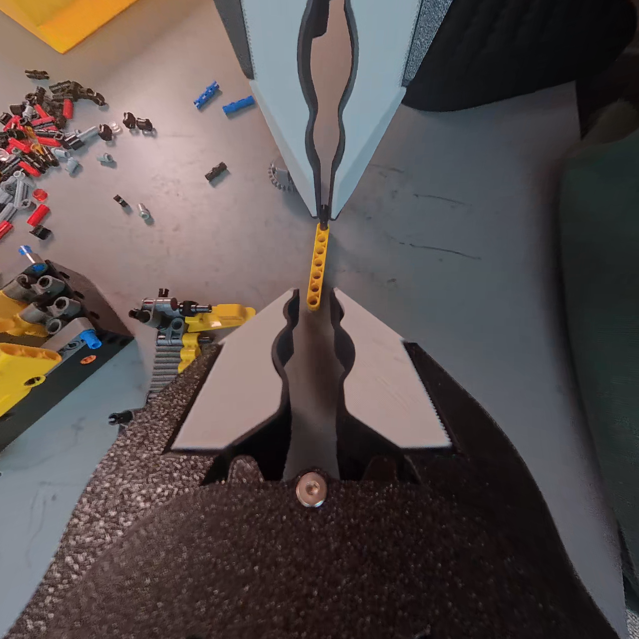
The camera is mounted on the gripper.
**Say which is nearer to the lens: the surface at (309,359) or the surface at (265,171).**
The surface at (309,359).

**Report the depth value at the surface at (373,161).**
18.5 centimetres.

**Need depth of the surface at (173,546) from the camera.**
4.5 centimetres.

